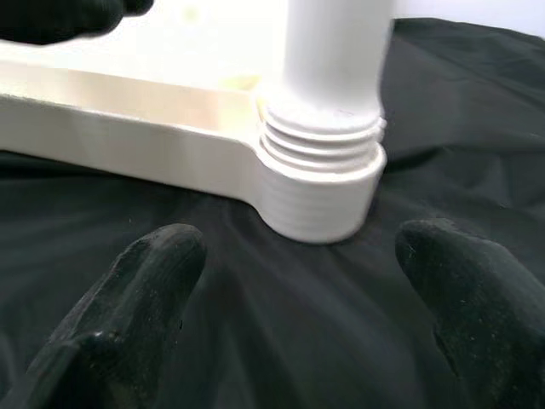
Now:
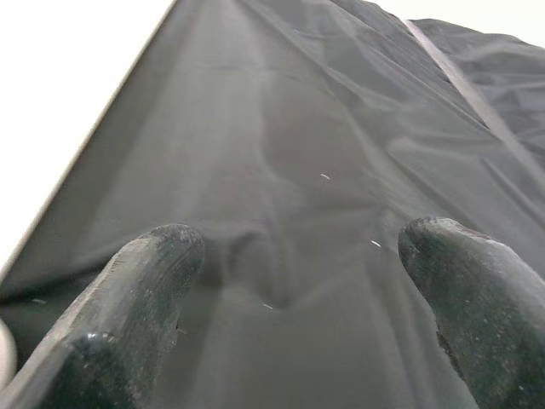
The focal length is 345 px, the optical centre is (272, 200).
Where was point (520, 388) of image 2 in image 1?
on the gripper
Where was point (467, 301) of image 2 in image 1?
on the gripper
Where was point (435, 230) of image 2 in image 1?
on the gripper
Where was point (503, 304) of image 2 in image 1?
on the gripper
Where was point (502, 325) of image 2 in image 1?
on the gripper
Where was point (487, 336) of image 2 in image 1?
on the gripper
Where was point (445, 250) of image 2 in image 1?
on the gripper
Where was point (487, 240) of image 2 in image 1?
on the gripper
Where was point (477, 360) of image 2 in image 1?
on the gripper
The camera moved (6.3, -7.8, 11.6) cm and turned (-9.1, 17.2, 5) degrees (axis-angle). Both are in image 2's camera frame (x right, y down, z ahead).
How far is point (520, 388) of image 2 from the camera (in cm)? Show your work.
Match in image 1: it moves with the camera, so can't triangulate
Estimated depth ~ 6.0 cm
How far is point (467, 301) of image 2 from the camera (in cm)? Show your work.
Match in image 1: it moves with the camera, so can't triangulate
Estimated depth ~ 7.2 cm
